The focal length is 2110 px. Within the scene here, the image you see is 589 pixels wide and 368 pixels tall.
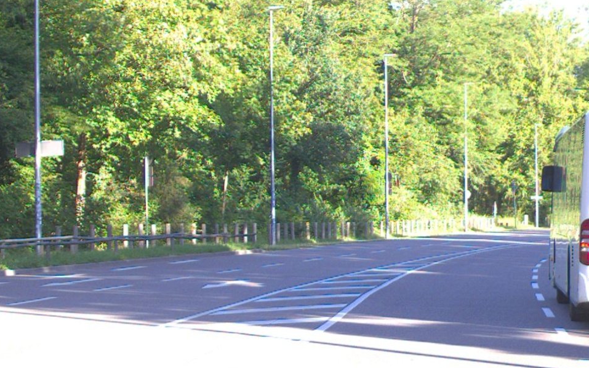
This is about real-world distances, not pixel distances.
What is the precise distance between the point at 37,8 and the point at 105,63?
3790 mm

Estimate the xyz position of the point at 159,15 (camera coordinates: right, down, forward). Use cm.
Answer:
(-421, -519, 6586)

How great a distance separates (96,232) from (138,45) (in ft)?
20.1

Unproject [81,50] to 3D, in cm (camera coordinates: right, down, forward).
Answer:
(-671, -416, 6696)

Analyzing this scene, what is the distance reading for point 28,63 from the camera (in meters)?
63.9

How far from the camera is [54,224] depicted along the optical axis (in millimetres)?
64930

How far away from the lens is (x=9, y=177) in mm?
63456

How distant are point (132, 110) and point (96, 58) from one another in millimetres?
3370

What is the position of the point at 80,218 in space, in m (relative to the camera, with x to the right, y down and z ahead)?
(-6.60, 1.06, 65.52)

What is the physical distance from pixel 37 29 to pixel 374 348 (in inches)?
1793

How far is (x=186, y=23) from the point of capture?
70333mm

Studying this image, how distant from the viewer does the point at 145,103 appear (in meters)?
70.5

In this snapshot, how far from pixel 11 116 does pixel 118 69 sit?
25.0ft

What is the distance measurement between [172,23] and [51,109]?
7.60m

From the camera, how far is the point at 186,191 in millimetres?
77991

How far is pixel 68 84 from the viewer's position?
66.1m

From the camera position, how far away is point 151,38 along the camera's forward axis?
66477 millimetres

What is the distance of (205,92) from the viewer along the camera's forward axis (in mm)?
68042
